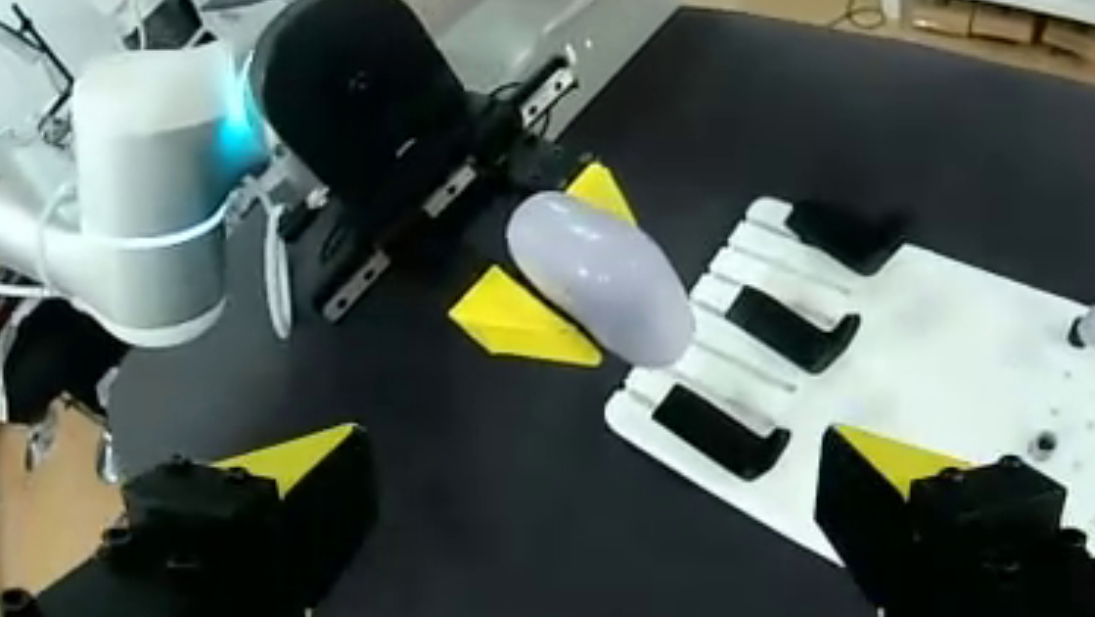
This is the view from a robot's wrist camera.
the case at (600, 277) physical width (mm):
27
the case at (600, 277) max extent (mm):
55
